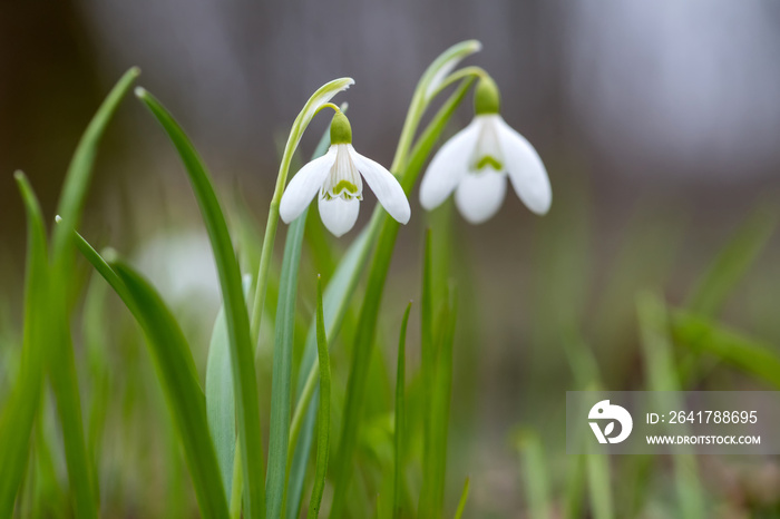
**Please tell me whether the drooping white petal at (x=525, y=169) or point (x=45, y=266) is farther from the camera. Tell me briefly.**
I think the drooping white petal at (x=525, y=169).

**i need the depth for the narrow green leaf at (x=427, y=361)
Tell me briefly.**
That's 14.9 centimetres.

**distance from camera to point (x=361, y=353)? Tell me briefly.**
About 14.4 centimetres.

**How far off is point (x=15, y=443) from whoever took this picture? Tell me briefly.**
About 12.1 centimetres.

**What's the camera's distance to point (x=494, y=155)? Tell me briefly.**
Close to 16.2 centimetres.

